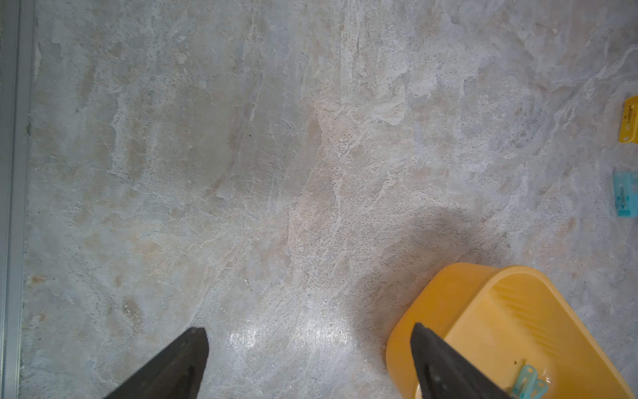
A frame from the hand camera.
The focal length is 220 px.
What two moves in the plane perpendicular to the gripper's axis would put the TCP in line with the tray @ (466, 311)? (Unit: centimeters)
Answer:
11.7 right, 5.4 down
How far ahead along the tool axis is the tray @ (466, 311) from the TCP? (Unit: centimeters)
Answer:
5.4
